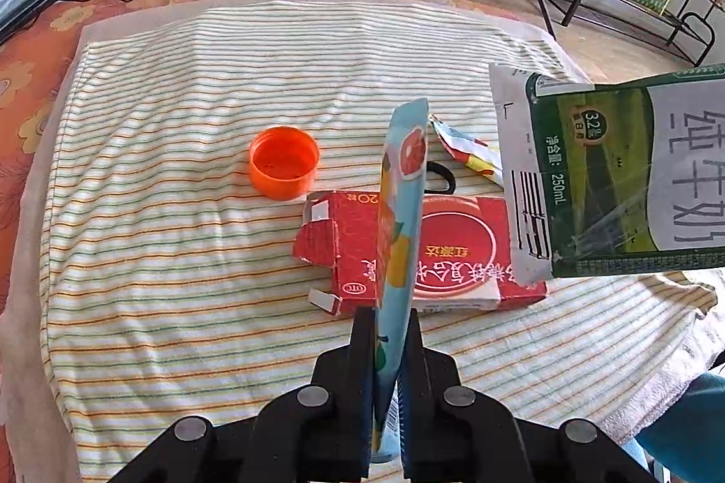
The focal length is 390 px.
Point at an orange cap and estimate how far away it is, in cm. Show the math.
Location: (284, 155)
Opposite edges: (249, 163), (318, 163)
Size in the image = 318 - 249 = 69 px
Actual size: about 4.7 cm
Distance from the camera = focal length * actual size / size in the image = 390 * 4.7 / 69 = 26.6 cm
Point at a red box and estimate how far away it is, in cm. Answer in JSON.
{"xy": [464, 270], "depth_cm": 22.8}
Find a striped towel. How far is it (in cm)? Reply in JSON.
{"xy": [174, 288], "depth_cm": 19.9}
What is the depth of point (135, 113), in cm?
25.9
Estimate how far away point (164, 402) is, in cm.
16.2
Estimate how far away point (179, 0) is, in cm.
39.6
